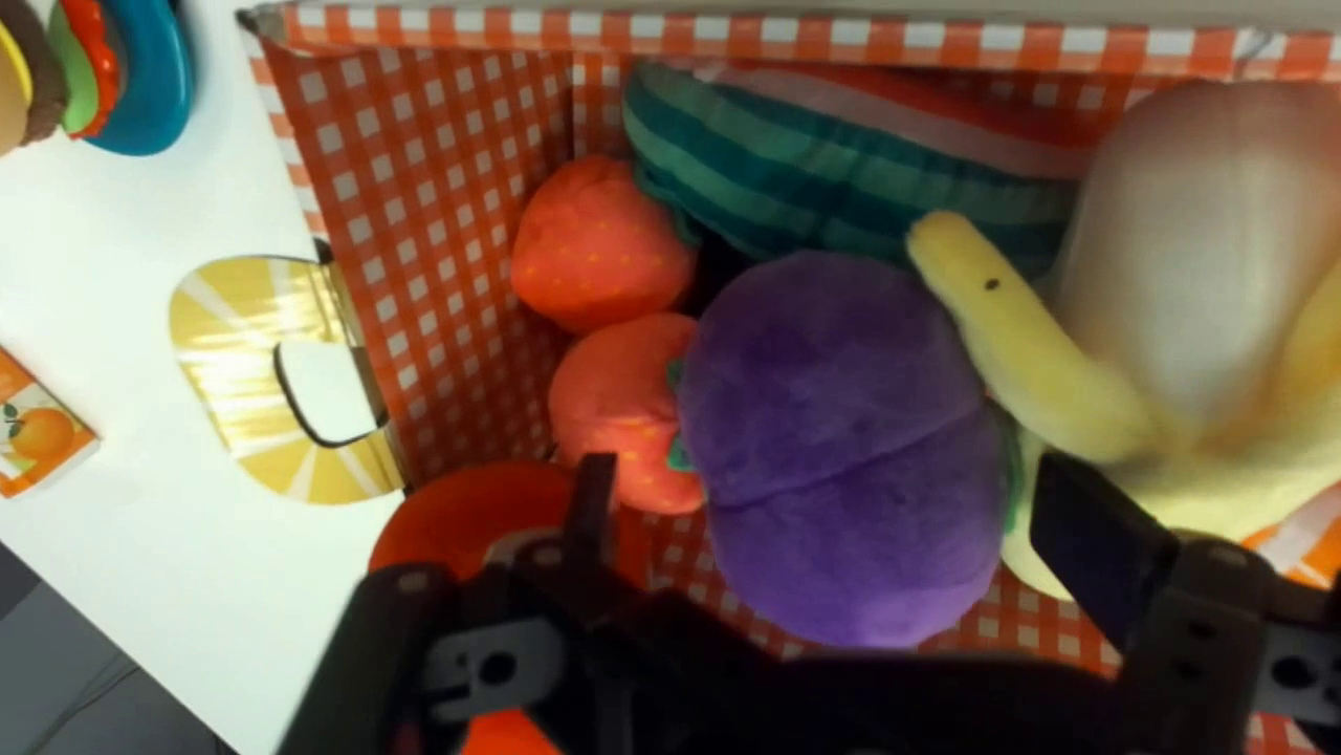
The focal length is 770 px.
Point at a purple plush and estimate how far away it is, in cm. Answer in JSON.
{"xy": [840, 431], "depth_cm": 14.6}
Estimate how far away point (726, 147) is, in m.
0.175
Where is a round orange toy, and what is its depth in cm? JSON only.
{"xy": [602, 263], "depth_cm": 20.4}
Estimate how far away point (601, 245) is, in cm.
20.4
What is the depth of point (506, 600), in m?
0.113
